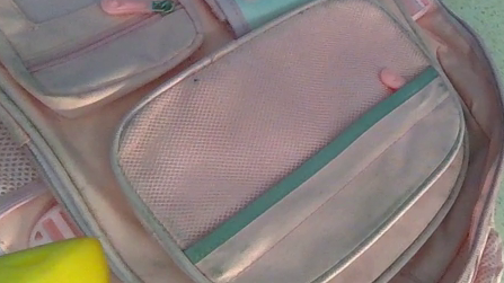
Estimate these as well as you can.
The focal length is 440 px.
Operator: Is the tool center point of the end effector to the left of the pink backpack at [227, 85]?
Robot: no
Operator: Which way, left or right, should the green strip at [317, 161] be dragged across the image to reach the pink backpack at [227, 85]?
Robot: left
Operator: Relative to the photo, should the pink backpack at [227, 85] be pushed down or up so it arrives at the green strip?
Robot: down
